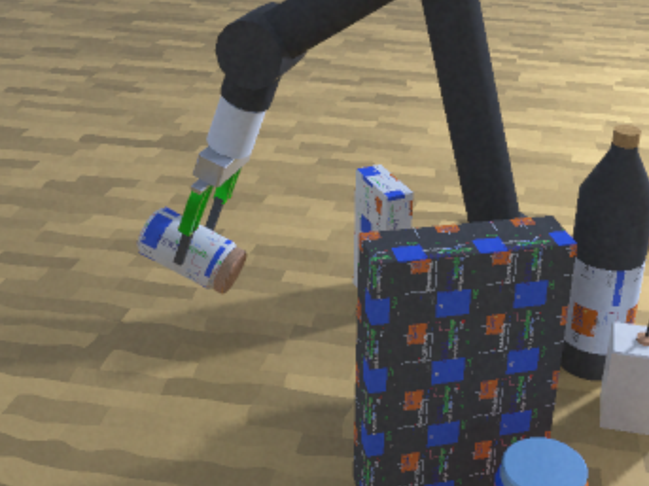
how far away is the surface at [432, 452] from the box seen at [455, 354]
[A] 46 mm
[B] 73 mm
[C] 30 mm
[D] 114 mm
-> D
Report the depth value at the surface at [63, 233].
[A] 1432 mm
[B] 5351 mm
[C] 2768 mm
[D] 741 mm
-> A
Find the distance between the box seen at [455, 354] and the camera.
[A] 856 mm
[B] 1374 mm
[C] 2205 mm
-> A
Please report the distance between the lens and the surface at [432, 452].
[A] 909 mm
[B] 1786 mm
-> A
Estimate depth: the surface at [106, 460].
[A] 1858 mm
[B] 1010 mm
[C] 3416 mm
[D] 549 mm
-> B
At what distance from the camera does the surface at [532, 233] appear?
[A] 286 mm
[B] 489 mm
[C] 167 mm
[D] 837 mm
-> D
